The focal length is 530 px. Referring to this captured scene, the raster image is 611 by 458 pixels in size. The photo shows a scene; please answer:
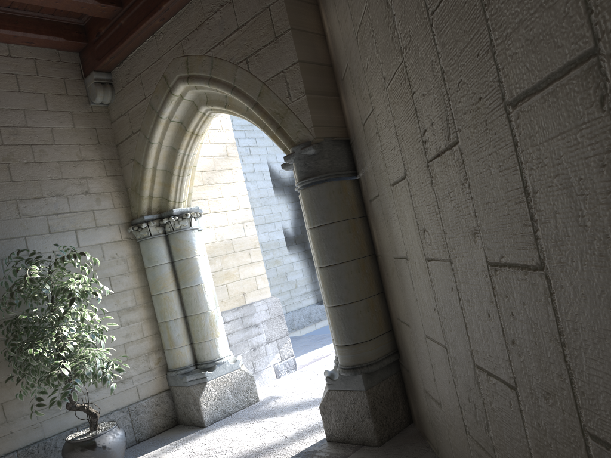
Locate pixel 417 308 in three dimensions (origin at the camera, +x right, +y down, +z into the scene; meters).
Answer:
(0.50, 0.24, 2.35)

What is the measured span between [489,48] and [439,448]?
206 centimetres

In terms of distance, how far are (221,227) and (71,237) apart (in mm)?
1418

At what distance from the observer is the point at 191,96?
382 cm

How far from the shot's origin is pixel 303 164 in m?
3.00

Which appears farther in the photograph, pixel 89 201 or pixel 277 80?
pixel 89 201

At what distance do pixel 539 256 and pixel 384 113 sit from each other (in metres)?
1.20

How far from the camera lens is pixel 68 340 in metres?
3.46

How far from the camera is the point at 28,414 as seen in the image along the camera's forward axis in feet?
11.9

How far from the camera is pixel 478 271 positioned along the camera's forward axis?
148cm

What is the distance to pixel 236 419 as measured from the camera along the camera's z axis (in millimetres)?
4150

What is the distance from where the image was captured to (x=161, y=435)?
4184 mm

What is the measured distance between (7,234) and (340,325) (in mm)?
2454

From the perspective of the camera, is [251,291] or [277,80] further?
[251,291]

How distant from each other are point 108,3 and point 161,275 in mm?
2028

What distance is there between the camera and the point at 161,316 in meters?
4.30

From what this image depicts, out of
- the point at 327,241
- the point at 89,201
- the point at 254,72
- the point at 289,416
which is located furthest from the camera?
the point at 89,201

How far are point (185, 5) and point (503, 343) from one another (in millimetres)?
3126

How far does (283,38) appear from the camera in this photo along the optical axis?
299 centimetres

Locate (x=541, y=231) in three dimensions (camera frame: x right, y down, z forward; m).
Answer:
(0.47, -0.05, 1.06)

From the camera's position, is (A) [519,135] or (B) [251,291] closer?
(A) [519,135]

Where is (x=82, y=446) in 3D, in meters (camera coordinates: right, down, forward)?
(-1.41, 1.22, 3.34)

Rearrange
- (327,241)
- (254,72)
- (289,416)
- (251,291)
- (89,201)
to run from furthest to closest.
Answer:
(251,291), (89,201), (289,416), (254,72), (327,241)
